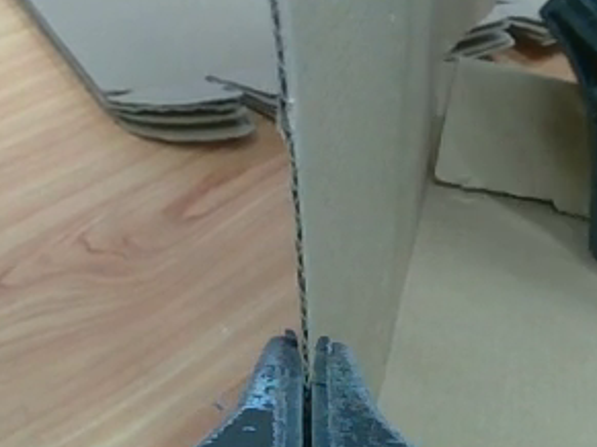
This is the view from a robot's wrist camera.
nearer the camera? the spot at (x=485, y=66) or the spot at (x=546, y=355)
spot at (x=546, y=355)
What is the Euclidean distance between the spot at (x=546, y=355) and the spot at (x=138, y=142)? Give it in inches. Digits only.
8.8
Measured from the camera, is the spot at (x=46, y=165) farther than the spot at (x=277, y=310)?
Yes.
